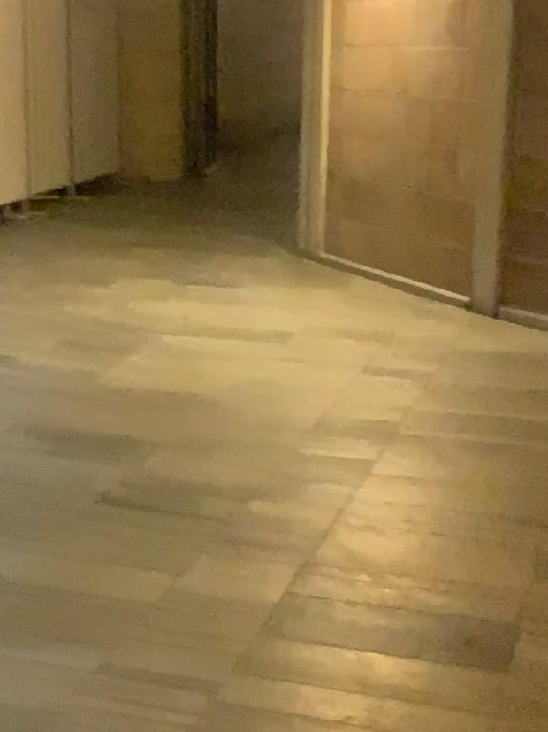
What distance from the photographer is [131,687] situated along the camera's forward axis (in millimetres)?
3168

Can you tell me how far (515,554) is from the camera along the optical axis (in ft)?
13.3

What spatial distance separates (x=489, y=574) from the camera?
3.91 meters

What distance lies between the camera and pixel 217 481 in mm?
4560

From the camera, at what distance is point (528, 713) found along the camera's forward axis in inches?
123

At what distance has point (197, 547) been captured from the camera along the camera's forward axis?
4.02 metres
